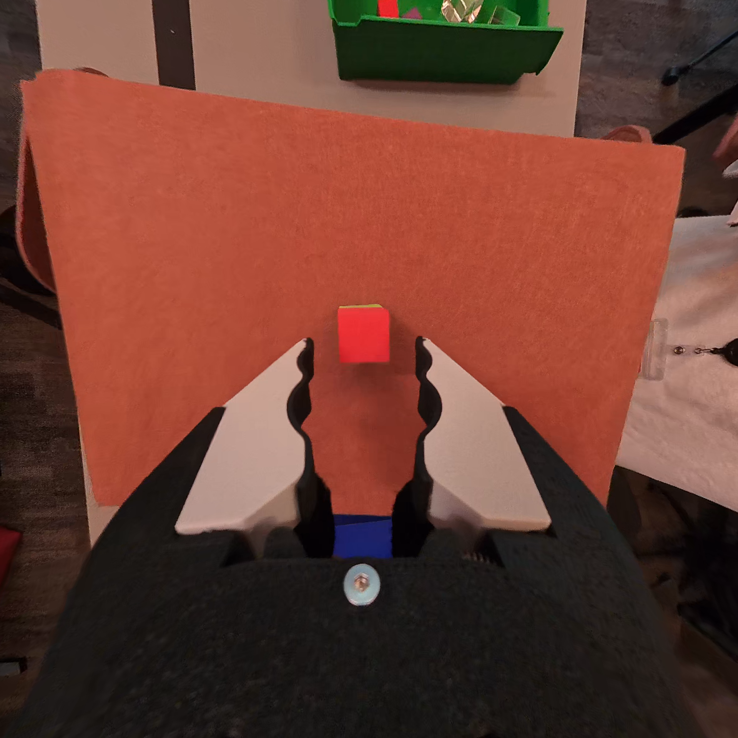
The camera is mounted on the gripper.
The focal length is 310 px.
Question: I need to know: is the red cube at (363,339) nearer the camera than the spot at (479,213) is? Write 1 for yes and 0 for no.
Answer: 1

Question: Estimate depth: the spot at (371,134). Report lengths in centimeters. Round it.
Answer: 18 cm

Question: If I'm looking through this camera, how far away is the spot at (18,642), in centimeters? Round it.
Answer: 155 cm

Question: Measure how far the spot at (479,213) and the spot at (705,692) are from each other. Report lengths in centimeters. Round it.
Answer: 357 cm

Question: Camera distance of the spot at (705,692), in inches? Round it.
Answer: 80 in

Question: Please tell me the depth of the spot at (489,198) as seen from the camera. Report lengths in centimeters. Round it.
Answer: 18 cm

